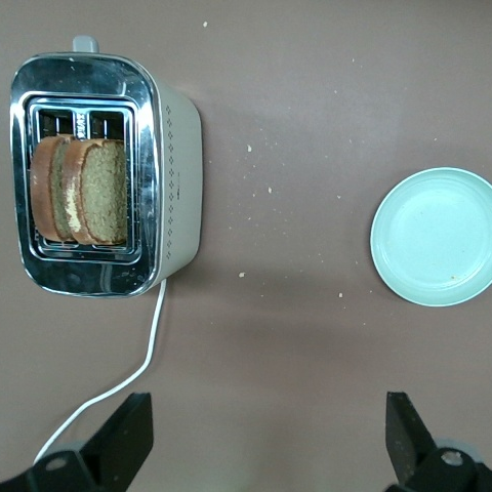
Q: What's the physical length of the bread slice seen at (94,163)?
A: ~101 mm.
Q: Camera distance of the bread slice seen at (94,163)?
A: ~376 mm.
Q: Any idea how wide the bread slice seen at (94,163) is?
A: ~62 mm.
Q: Let me know whether the toaster seen at (83,92) exceeds 100 mm in width.
A: Yes.
